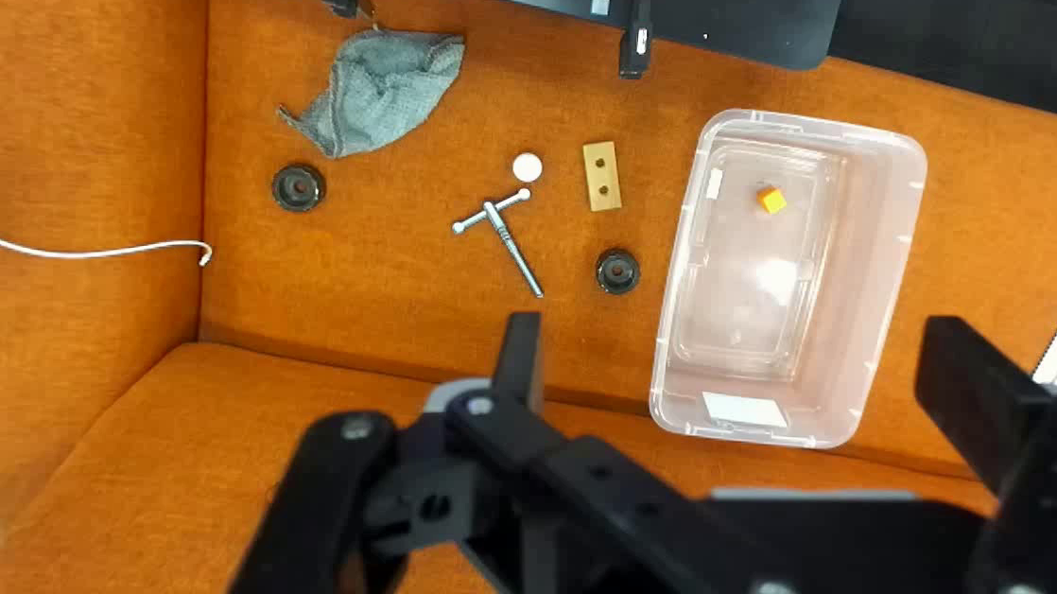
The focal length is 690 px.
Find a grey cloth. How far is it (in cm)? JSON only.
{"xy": [382, 87], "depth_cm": 85.2}
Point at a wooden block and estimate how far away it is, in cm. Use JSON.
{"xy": [601, 177], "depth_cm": 89.7}
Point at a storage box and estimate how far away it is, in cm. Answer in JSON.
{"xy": [880, 263], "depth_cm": 86.2}
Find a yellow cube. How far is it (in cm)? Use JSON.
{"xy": [772, 200], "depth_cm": 90.2}
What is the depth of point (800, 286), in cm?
96.9
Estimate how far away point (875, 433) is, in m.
1.04
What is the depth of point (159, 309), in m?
0.86
